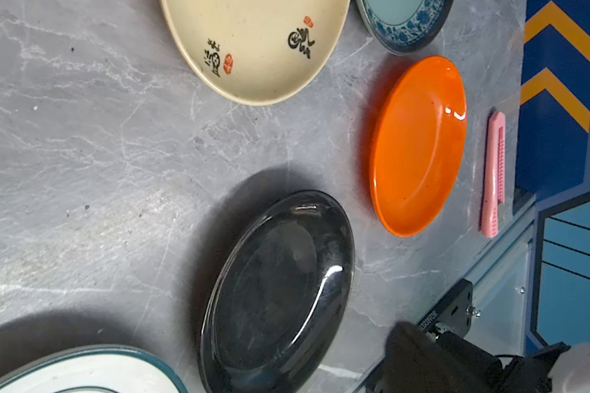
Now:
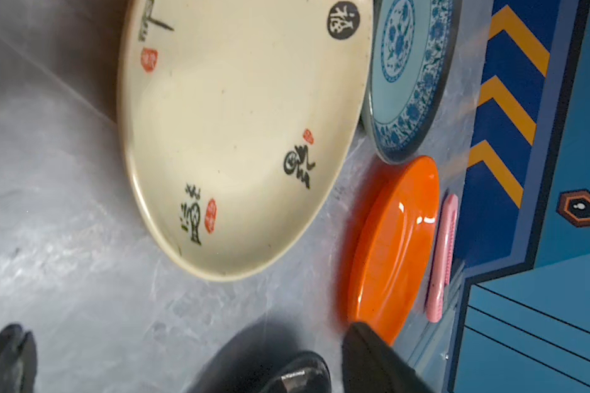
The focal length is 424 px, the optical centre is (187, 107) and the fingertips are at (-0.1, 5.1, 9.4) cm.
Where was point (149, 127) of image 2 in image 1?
out of view
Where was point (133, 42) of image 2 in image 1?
out of view
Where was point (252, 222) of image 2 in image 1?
[262, 74]
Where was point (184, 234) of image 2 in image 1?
[208, 67]
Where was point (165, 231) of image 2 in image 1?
[194, 60]
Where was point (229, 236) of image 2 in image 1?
[243, 78]
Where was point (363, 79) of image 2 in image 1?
out of view
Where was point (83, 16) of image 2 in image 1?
out of view
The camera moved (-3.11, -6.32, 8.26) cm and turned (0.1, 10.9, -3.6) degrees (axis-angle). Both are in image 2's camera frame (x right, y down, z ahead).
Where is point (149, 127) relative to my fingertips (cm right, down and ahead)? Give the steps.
In image 1: out of view, so can't triangulate
Depth by eye ~ 13.8 cm
Right of the camera = (x - centre x) * depth / focal length = (149 - 187) * 13.8 / 424 = -1.2 cm
Down from the camera = (y - centre y) * depth / focal length = (127 - 107) * 13.8 / 424 = 0.7 cm
Offset = (right, down, depth) - fingertips = (-1.2, 0.7, 13.8) - (-0.1, 5.1, 9.4) = (-1.1, -4.4, 4.4) cm
Would the fingertips close on that exact spot? no
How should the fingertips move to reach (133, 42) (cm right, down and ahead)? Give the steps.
In image 1: out of view, so can't triangulate
Depth by eye ~ 11.6 cm
Right of the camera = (x - centre x) * depth / focal length = (133 - 187) * 11.6 / 424 = -1.5 cm
Down from the camera = (y - centre y) * depth / focal length = (42 - 107) * 11.6 / 424 = -1.8 cm
Offset = (right, down, depth) - fingertips = (-1.5, -1.8, 11.6) - (-0.1, 5.1, 9.4) = (-1.4, -6.9, 2.2) cm
Would the fingertips close on that exact spot? no
